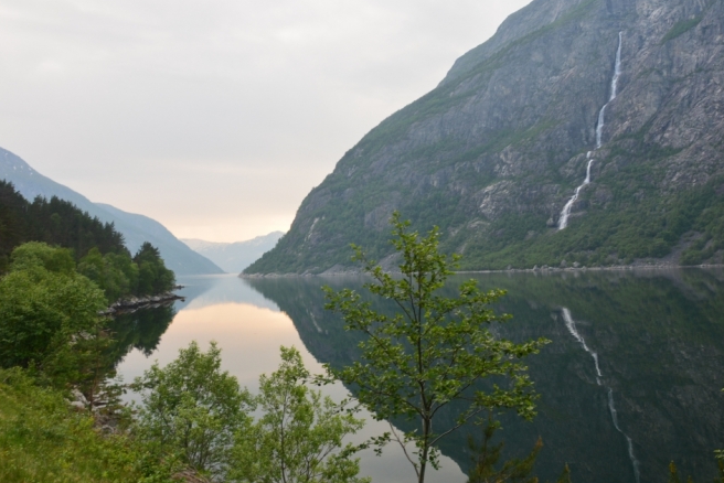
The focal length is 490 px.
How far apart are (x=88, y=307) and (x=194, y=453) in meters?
18.9

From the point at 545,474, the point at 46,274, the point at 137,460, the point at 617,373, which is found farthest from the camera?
the point at 46,274

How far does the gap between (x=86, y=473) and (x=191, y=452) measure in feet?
37.7

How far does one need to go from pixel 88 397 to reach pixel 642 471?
38.0 m

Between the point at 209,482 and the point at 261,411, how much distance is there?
1716cm

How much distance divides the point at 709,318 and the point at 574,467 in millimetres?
53959

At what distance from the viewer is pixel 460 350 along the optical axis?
14472 mm

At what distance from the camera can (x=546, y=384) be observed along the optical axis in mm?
44168

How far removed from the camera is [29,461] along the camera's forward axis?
489 inches

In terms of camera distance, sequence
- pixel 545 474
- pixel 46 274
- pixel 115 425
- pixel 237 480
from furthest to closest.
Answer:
pixel 46 274 > pixel 115 425 > pixel 545 474 > pixel 237 480

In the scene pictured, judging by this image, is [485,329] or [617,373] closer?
[485,329]

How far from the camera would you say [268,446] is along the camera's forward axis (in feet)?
65.5

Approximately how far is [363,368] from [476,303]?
397 centimetres

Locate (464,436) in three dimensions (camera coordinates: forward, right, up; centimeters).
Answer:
(3420, 723, -1375)

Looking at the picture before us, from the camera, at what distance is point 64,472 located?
1260 centimetres

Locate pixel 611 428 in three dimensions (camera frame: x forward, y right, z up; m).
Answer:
(33.30, 17.38, -13.00)

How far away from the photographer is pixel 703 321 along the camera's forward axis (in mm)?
65507

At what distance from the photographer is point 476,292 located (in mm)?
15112

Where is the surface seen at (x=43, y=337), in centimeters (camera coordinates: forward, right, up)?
(3295, -2098, -639)

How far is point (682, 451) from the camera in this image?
28267 millimetres

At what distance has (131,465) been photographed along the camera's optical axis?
1620cm

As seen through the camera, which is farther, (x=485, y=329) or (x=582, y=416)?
(x=582, y=416)

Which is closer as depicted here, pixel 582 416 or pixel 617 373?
pixel 582 416
